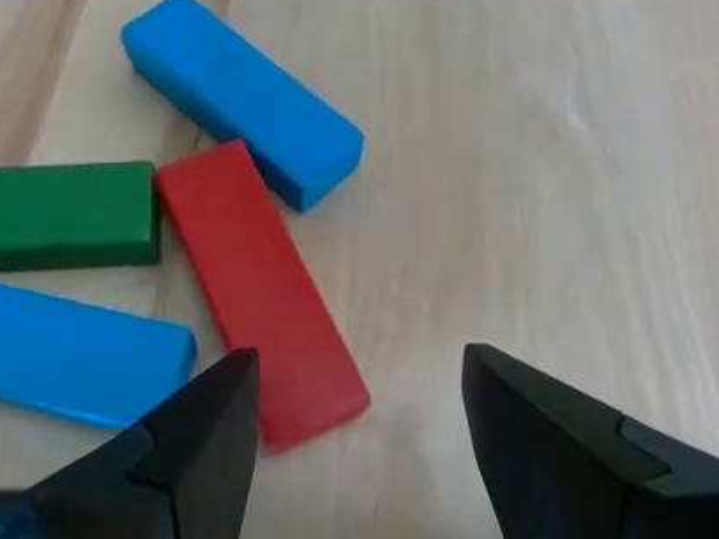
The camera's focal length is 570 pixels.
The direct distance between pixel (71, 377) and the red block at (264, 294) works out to 4.6 centimeters.
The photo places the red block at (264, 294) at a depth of 13.2 centimeters.
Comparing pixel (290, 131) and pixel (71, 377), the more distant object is pixel (290, 131).
